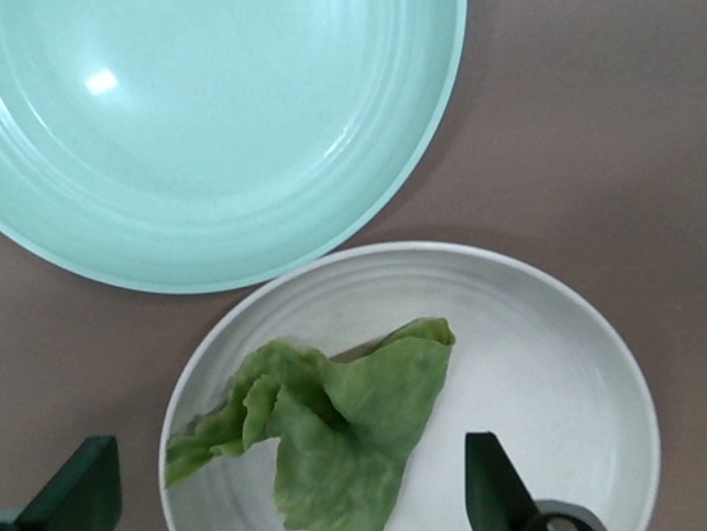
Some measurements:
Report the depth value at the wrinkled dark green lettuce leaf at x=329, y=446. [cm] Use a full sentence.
The distance from the camera to the wrinkled dark green lettuce leaf at x=329, y=446 is 23.1 cm.
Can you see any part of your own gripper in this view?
Yes, its dark fingertips
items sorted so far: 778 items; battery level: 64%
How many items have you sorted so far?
778 items
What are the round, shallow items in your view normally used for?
Serving or holding food
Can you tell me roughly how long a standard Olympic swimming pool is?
An Olympic swimming pool is 50 metres long.
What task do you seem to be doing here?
Moving a leaf to or from a plate
